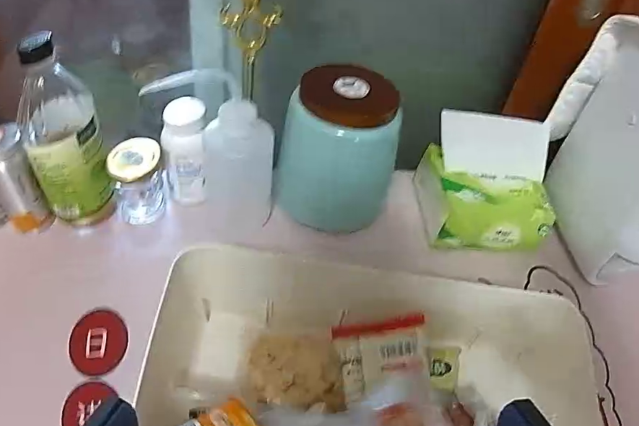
<question>which way does the teal canister need to move to get to the green tissue pack? left or right?</question>
<answer>right</answer>
<question>The teal canister: which way does the white snack bin at (525, 345) have to move to get there, right or left?</question>
<answer>left</answer>
<question>Is the gripper opening of 23 cm too narrow to fit around the teal canister? Return a boolean.</question>
<answer>False</answer>
<question>If the robot picked up the white snack bin at (525, 345), which way would it have to carry it in the image to reach the green tissue pack, down or up?</question>
<answer>up</answer>
<question>With respect to the green tissue pack, does the teal canister appear down or up in the frame?</question>
<answer>up</answer>
